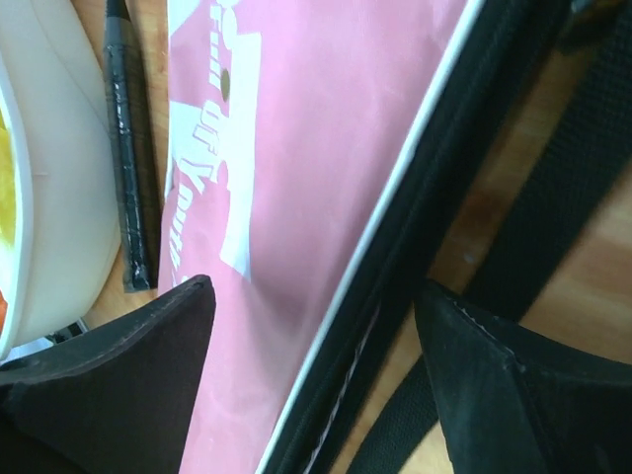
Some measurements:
| spatial distance the spot at [74, 190] to the black strap at pixel [589, 189] (inches) | 10.8 |
| proximity winner the spot at [61, 305] vs the spot at [516, 144] | spot at [516, 144] |
| depth of the black strap at pixel [589, 189] (inches) | 4.3 |
| viewer distance to the spot at [74, 190] (inches) | 10.6 |
